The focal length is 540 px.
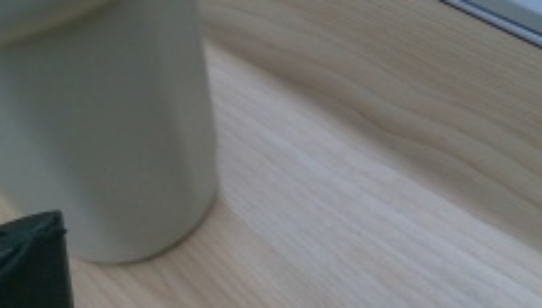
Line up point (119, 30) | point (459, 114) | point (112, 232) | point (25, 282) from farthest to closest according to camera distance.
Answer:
point (459, 114) > point (112, 232) > point (119, 30) > point (25, 282)

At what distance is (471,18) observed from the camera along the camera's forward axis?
0.257 metres

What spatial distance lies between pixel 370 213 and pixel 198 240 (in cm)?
6.5

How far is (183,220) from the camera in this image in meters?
0.187

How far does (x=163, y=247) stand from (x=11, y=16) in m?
0.110

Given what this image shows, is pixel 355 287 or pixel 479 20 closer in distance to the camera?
pixel 355 287

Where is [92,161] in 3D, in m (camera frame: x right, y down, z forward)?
(-0.047, 0.002, 0.141)

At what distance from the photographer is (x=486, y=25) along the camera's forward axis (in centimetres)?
25.4

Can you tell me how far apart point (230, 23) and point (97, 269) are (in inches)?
5.42

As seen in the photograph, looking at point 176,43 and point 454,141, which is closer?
point 176,43

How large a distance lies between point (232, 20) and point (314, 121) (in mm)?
77

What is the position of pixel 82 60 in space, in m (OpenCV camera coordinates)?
(-0.040, -0.020, 0.115)

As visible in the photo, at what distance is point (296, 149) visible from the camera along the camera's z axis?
8.62 inches

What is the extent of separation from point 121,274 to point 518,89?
0.179m

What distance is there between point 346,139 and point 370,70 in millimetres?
41

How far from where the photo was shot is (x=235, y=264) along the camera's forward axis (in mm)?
189

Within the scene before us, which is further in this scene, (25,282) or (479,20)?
(479,20)

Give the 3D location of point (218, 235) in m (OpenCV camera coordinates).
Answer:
(-0.020, 0.030, 0.197)

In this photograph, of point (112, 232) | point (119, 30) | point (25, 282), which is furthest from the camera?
point (112, 232)

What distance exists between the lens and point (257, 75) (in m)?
0.245

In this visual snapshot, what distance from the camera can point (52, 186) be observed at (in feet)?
0.478

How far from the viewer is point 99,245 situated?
17.7cm

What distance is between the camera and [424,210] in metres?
0.197
